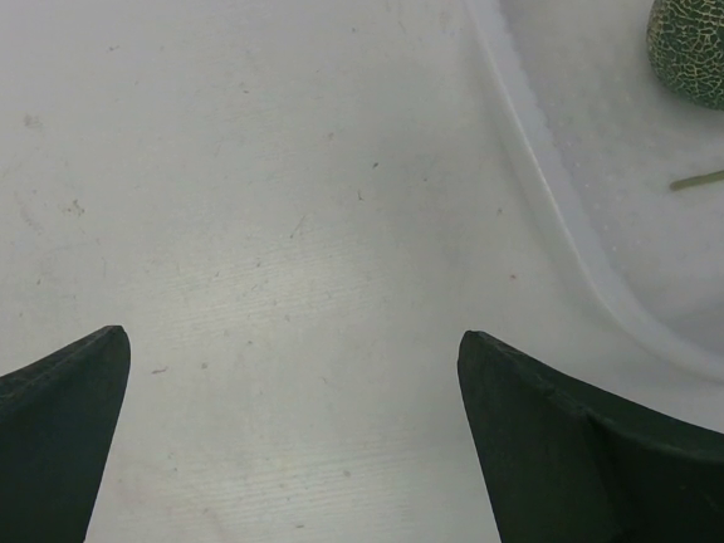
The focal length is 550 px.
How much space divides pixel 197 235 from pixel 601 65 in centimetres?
35.5

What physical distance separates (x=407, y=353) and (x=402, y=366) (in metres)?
0.011

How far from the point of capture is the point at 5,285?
46.3 centimetres

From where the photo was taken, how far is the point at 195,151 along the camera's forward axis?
0.468 metres

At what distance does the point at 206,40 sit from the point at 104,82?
10.2 centimetres

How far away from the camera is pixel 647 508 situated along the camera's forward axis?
0.240 ft

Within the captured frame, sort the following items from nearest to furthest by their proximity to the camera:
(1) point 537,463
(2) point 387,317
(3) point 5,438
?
(3) point 5,438 → (1) point 537,463 → (2) point 387,317

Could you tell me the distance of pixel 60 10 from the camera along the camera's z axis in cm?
48.6

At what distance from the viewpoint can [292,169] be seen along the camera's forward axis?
0.462m

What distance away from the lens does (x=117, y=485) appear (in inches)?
17.44

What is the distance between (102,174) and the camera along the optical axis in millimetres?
469

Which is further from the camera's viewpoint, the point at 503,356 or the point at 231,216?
the point at 231,216

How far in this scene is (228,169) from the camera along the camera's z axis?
46.5 centimetres

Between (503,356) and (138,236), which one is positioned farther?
(138,236)

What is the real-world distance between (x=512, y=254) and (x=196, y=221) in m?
0.263

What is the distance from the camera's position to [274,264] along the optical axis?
0.455 metres

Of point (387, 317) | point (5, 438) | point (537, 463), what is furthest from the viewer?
point (387, 317)

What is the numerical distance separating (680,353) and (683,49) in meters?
0.213

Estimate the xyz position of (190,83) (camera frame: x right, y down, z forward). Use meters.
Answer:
(-0.154, -0.168, 0.474)

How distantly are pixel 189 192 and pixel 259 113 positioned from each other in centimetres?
9.2

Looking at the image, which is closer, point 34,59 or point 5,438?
point 5,438

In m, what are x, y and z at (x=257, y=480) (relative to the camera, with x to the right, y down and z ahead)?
(-0.086, 0.171, 0.439)

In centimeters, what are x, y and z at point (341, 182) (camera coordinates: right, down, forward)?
(-1.8, -7.4, 45.9)
